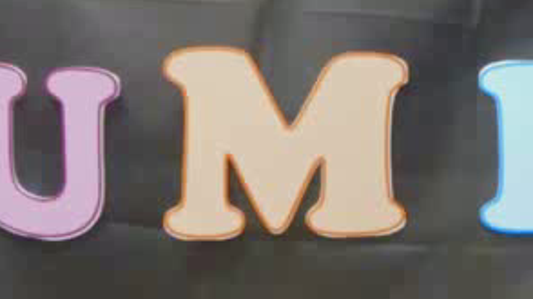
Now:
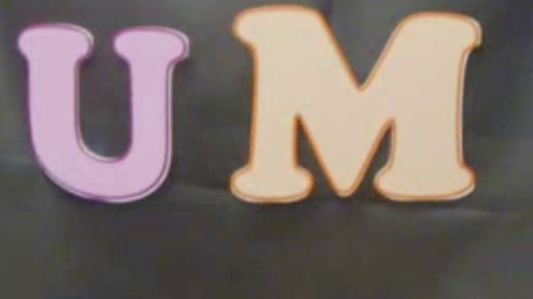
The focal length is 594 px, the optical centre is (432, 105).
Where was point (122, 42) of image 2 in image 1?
[54, 82]
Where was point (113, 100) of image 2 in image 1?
[46, 140]
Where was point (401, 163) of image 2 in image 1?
[331, 201]
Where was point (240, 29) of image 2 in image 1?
[170, 70]
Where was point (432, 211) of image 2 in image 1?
[364, 246]
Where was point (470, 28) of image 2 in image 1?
[397, 66]
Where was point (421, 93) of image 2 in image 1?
[349, 132]
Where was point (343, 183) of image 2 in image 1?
[275, 221]
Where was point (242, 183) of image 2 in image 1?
[174, 222]
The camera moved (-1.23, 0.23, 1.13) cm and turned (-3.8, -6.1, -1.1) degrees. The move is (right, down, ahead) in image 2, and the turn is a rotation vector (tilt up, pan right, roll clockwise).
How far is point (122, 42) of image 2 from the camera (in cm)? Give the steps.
In image 1: (54, 82)
Lens distortion: too large to triangulate
Depth by eye ~ 79.5 cm
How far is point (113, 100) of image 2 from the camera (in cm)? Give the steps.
In image 1: (46, 140)
Lens distortion: too large to triangulate
Depth by eye ~ 79.1 cm
